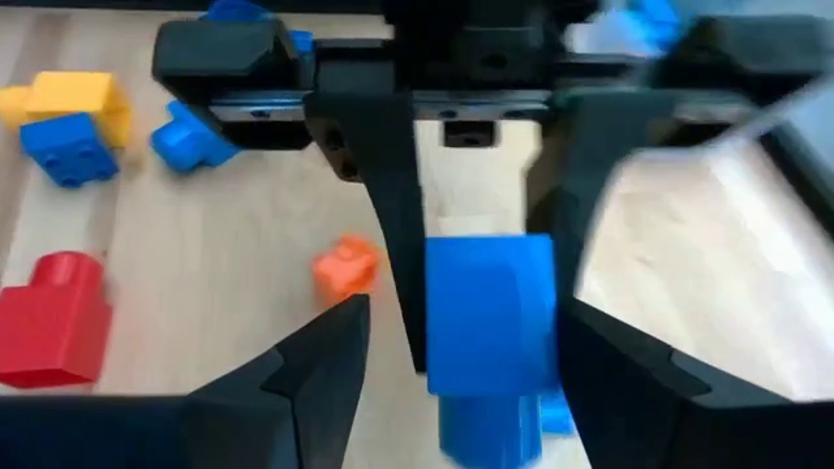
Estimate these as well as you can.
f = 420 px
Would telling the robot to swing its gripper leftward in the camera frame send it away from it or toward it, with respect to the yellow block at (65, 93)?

toward it

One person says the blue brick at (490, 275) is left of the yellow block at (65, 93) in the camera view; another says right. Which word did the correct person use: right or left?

right

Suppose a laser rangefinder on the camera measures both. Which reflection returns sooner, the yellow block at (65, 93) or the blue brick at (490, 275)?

the blue brick

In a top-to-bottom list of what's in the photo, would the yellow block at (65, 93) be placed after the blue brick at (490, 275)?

no

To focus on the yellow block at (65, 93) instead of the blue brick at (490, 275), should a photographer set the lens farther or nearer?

farther

